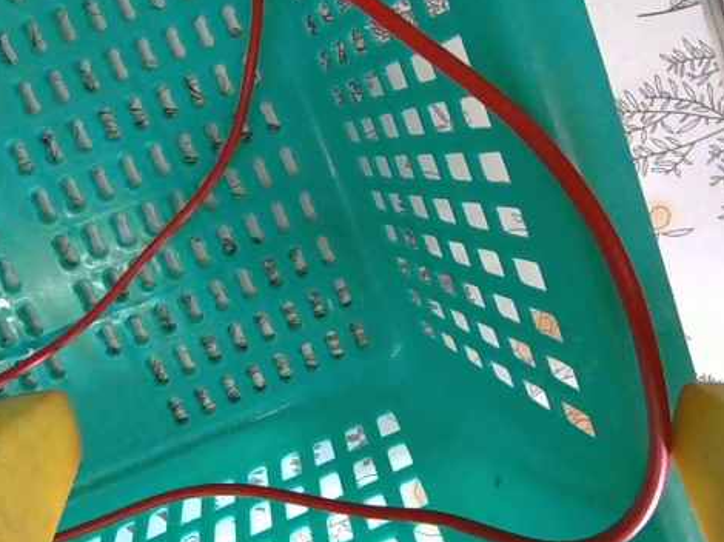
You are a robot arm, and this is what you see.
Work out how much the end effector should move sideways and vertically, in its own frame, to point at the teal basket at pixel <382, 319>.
0.4 cm right / 4.9 cm down

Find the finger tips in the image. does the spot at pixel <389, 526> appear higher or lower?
Lower

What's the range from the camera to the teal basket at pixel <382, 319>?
About 19.5 cm

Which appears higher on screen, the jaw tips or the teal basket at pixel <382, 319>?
The teal basket at pixel <382, 319>

